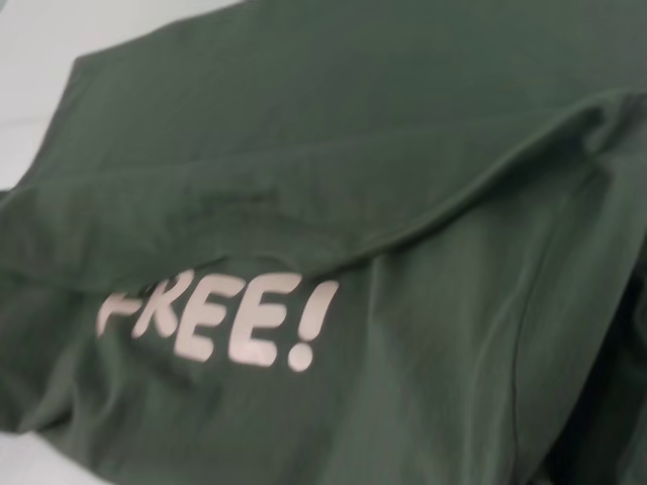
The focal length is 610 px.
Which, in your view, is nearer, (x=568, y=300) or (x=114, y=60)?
(x=568, y=300)

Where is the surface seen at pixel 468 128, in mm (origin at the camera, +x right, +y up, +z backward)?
(74, 62, -325)

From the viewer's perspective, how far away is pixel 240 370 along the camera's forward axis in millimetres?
335

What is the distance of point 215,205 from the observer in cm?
39.7

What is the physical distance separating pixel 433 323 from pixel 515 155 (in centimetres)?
9.2

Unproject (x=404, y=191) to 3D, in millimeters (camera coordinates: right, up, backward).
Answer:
(40, 29, -326)

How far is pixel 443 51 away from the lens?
36.7 cm

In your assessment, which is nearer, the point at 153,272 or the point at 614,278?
the point at 614,278

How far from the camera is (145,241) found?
42.1 centimetres

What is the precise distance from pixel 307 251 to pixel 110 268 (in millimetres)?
168

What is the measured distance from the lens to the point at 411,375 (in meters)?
0.274

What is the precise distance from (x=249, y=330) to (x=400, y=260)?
0.096m

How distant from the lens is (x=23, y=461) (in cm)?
39.0

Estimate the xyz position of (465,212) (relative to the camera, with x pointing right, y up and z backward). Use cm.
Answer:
(6.7, 1.6, -30.4)

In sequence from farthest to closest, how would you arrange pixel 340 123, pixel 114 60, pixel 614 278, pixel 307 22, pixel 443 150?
1. pixel 114 60
2. pixel 307 22
3. pixel 340 123
4. pixel 443 150
5. pixel 614 278

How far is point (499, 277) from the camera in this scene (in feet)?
0.901

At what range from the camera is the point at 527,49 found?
1.100 ft

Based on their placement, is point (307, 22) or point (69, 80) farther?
point (69, 80)

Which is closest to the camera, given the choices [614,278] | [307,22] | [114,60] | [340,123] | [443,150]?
[614,278]

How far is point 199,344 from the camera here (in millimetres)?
358

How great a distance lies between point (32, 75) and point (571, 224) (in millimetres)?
613

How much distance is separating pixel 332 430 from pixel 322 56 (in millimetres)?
256

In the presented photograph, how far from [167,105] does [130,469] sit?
0.284 metres
